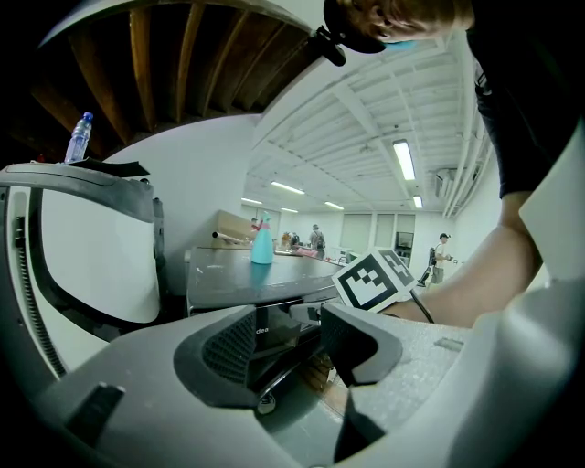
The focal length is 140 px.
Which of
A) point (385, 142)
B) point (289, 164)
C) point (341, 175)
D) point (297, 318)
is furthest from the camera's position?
point (341, 175)

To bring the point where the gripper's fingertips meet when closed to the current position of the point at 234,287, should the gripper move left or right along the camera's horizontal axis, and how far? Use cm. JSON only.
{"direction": "left", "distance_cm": 13.0}

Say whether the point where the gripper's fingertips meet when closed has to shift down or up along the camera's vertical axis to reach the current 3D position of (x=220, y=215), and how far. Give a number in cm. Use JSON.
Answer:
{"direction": "up", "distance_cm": 26.8}

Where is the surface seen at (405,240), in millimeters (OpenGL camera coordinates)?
(4314, -250, -4387)

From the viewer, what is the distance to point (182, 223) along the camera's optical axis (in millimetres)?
1232

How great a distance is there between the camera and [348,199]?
4.887 meters

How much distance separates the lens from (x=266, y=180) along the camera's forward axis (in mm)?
4305

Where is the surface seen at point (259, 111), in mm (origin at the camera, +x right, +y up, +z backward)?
(-449, 1681, -1477)

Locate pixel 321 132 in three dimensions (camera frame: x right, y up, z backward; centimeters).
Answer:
(47.6, 167.7, -192.7)

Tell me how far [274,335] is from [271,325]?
1.07 inches

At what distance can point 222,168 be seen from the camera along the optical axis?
1.452 meters

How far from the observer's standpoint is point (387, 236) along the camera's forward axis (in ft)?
15.708

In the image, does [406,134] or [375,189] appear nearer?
[406,134]

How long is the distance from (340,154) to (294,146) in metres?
0.918

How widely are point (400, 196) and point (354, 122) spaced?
3150 mm

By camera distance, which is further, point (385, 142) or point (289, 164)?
point (289, 164)

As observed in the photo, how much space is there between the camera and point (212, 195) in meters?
1.430

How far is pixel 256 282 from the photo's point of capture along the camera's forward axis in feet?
1.021

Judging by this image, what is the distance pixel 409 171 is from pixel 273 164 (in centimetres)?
294.4

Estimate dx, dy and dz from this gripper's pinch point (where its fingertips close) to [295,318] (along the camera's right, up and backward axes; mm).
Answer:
(-2, -94, -109)

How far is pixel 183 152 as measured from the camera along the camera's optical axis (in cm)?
110.2

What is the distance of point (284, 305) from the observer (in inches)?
9.75

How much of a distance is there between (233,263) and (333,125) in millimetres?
2335

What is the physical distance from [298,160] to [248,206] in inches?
145.58

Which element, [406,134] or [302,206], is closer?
[406,134]

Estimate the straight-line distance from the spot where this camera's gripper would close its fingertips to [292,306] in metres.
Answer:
0.145

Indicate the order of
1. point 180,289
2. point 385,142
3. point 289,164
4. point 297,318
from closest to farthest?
point 297,318
point 180,289
point 385,142
point 289,164
